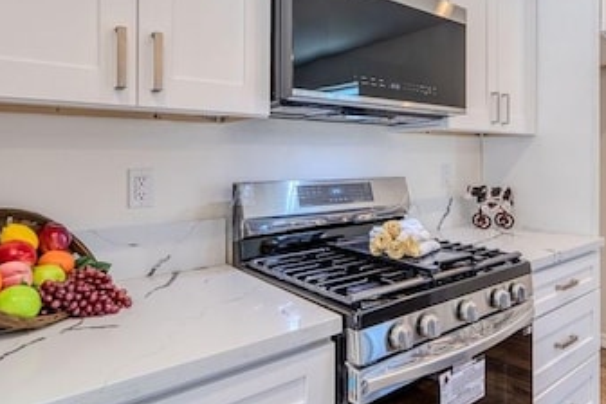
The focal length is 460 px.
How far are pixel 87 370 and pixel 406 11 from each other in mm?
1343

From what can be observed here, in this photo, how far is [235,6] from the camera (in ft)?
4.24

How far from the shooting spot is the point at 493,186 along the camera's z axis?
7.84 feet

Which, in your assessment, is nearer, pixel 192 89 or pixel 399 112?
pixel 192 89

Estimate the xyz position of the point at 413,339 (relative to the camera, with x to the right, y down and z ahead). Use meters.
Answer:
(0.29, 0.35, 1.19)

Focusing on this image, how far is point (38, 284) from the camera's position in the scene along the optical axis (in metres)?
1.16

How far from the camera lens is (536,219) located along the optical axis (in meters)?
2.20

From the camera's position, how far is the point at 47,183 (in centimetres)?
139

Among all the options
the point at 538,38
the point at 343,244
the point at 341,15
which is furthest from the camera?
the point at 538,38

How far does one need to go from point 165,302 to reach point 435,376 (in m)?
0.73

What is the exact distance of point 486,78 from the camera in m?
1.92

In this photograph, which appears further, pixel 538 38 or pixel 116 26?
pixel 538 38

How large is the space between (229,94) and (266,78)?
126 mm

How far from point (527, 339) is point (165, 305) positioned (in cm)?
115

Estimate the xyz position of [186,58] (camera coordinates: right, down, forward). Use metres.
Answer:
(-0.29, -0.38, 1.24)

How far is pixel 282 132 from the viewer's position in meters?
1.76

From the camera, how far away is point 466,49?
178 centimetres

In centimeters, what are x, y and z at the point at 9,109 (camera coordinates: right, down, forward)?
(-74, -25, 131)

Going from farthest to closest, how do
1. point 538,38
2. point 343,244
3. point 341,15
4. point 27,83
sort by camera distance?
point 538,38 → point 343,244 → point 341,15 → point 27,83

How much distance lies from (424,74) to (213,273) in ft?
3.24

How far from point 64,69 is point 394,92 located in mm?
925

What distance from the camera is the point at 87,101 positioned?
1147 millimetres

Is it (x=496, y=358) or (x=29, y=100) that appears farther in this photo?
(x=496, y=358)
